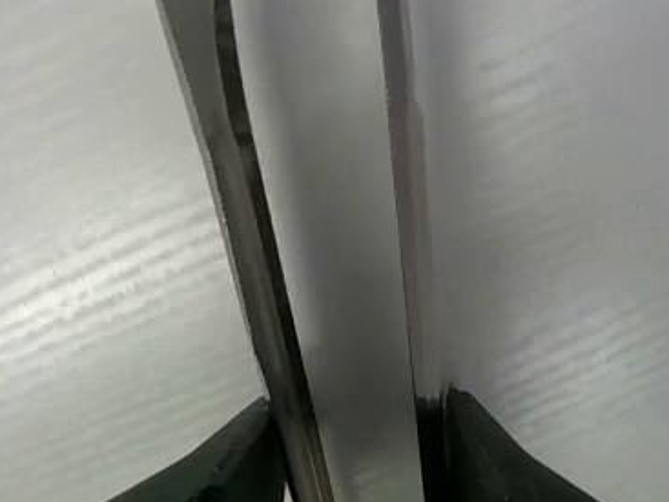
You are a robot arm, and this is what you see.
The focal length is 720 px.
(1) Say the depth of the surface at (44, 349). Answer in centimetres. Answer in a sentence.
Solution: From where the picture was taken, the surface at (44, 349) is about 15.2 cm away.
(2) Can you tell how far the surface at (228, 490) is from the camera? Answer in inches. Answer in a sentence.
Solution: The distance between the lens and the surface at (228, 490) is 3.6 in.
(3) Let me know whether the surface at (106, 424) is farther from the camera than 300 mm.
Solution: No.
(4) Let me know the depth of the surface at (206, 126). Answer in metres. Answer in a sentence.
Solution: The camera sees the surface at (206, 126) at a depth of 0.138 m.
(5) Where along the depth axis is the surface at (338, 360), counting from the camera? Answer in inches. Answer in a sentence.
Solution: Looking through the camera, the surface at (338, 360) is about 5.8 in away.
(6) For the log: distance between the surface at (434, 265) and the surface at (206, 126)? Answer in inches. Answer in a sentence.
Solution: The segment joining the surface at (434, 265) and the surface at (206, 126) has a length of 2.0 in.
